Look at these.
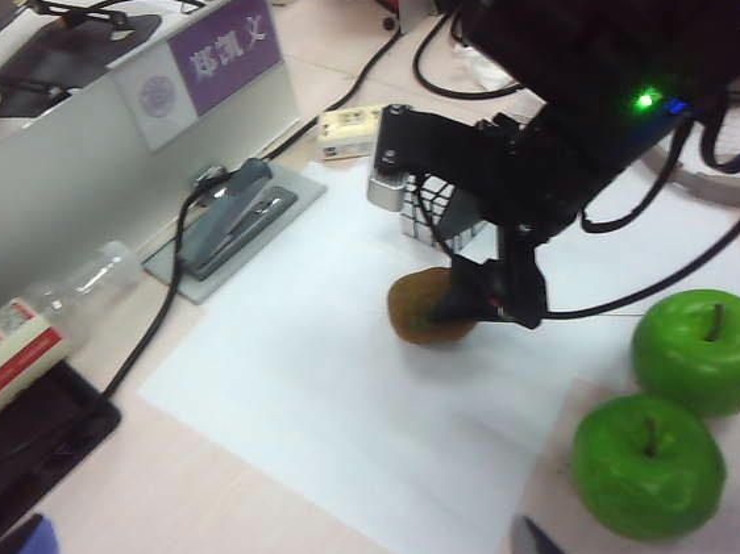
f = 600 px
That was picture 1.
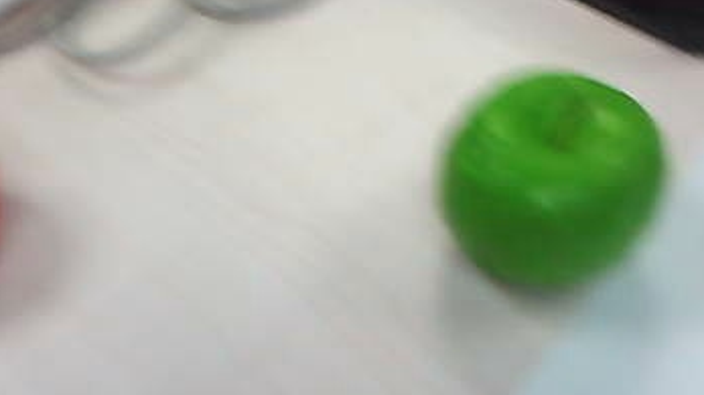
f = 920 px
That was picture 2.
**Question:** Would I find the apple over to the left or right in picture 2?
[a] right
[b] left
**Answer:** a

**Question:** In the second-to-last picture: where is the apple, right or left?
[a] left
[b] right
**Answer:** b

